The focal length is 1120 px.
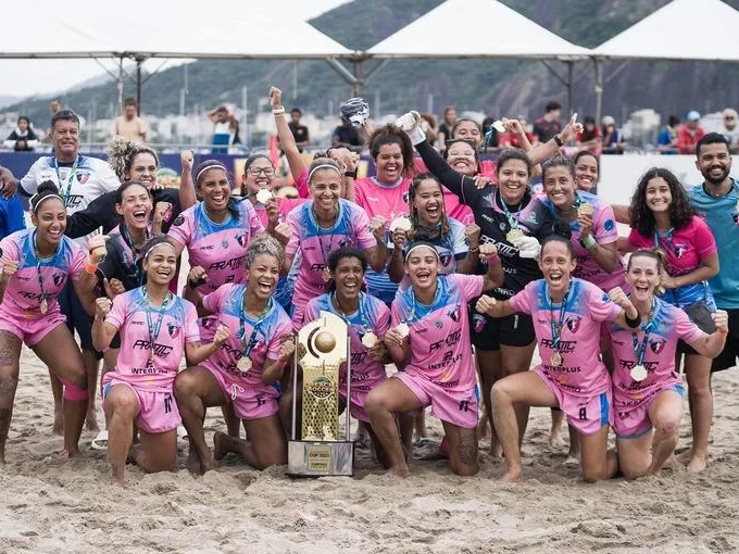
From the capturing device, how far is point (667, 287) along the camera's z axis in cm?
608

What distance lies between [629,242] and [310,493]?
2334mm

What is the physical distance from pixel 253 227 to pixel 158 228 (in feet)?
1.82

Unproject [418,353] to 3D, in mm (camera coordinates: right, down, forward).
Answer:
(275, 425, 6205)

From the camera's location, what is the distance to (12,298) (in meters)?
6.28

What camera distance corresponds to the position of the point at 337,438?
612 centimetres

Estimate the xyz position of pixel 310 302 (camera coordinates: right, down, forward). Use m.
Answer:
(-0.33, 0.14, 6.31)

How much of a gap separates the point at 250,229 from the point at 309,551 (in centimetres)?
234

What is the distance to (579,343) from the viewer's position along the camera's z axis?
593 cm

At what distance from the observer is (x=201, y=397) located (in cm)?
617

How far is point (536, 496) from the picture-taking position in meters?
5.64

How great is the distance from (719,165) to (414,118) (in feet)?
5.77

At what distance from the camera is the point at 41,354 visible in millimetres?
6423

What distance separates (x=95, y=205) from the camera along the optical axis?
6.51 m

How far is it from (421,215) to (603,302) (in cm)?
114

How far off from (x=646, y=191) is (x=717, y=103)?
33.6 metres

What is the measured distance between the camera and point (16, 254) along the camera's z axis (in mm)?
6158

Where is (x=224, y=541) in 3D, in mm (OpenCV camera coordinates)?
(-632, 1154, 4879)
